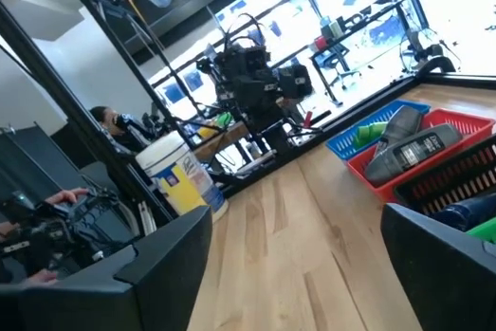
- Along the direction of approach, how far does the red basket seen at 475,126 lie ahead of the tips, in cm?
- 26.4 centimeters
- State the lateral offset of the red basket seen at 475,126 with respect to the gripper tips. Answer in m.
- 0.228 meters right
